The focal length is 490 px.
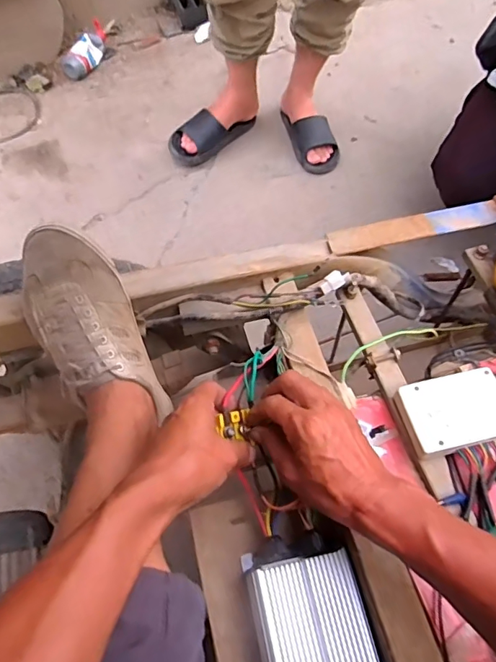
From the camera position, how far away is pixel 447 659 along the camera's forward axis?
16.99 inches

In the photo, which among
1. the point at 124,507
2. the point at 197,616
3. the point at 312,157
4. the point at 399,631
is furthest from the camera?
the point at 312,157

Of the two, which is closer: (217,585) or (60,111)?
(217,585)

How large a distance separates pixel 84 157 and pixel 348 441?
1.175 metres

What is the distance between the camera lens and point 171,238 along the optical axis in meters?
1.193

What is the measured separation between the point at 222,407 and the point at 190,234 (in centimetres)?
77.7

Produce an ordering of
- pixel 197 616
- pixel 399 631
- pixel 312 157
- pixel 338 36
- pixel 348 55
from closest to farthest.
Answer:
pixel 197 616
pixel 399 631
pixel 338 36
pixel 312 157
pixel 348 55

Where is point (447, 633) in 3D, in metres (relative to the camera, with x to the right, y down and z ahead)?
(0.182, 0.274, 0.439)

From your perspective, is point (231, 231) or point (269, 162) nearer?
point (231, 231)

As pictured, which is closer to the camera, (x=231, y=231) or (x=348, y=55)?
(x=231, y=231)

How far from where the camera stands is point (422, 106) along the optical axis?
4.553ft

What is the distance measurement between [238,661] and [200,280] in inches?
15.33

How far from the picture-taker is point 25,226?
1196 mm

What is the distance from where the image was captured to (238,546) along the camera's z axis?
500 millimetres

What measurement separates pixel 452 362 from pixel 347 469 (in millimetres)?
280

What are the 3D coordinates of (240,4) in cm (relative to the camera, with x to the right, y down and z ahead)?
(-1.3, -64.5, 96.3)

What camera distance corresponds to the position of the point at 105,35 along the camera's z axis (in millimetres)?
1506

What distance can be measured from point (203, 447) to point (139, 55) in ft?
4.827

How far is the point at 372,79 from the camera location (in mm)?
1421

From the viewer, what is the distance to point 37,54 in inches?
57.17

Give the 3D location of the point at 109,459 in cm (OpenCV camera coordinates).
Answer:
(-12.4, 11.7, 45.4)

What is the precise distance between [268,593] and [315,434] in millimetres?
159

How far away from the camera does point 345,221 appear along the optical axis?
3.827 ft
